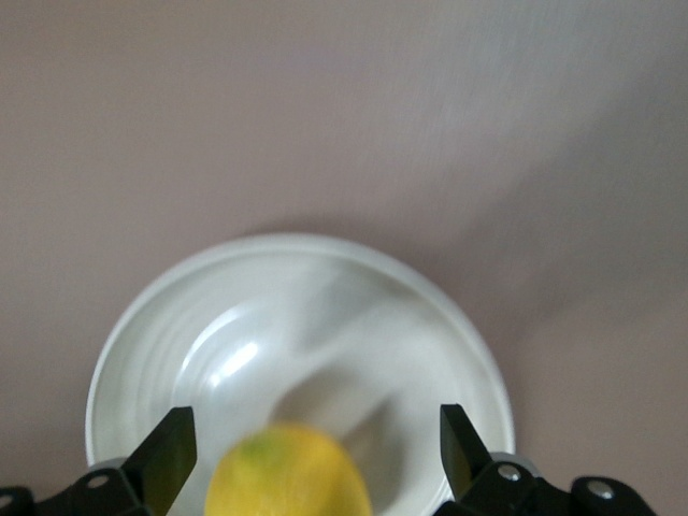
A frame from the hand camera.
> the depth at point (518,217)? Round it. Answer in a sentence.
I'd estimate 8 in.
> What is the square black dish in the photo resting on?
The dish is actually round and white, and it rests on a plain pinkish-brown surface.
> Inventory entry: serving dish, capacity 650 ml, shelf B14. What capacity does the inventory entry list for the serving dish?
650 ml
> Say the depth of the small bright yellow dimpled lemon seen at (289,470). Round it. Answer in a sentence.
I'd estimate 7 in.
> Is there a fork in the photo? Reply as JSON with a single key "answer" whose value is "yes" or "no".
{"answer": "no"}
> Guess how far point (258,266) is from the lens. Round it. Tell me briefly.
8 in or so.
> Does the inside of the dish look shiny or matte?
It looks shiny, with bright glare reflecting off it.
